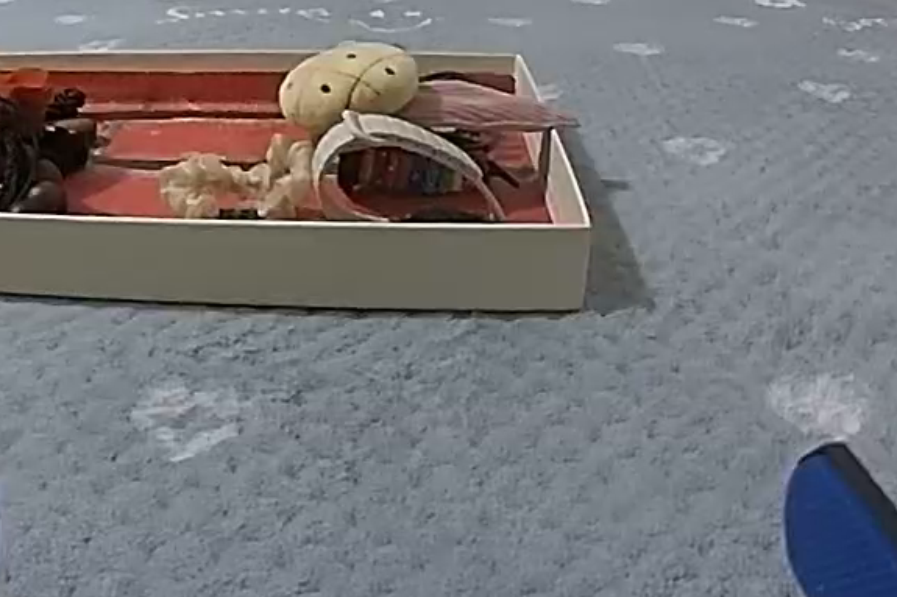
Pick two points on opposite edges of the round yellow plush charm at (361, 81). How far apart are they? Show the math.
Actual span ~ 6.2 cm
Edges: (278, 104), (417, 66)
Span in pixels = sqrt((417 - 278)**2 + (104 - 66)**2) = 144 px
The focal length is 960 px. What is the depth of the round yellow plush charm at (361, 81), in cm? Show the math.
Distance from the camera = focal length * actual span / span in pixels = 960 * 6.2 / 144 = 41.3 cm
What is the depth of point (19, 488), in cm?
24.8
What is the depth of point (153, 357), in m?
0.315
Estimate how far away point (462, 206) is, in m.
0.406
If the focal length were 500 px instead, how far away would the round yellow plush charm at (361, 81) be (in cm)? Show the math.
Distance from the camera = focal length * actual span / span in pixels = 500 * 6.2 / 144 = 21.5 cm
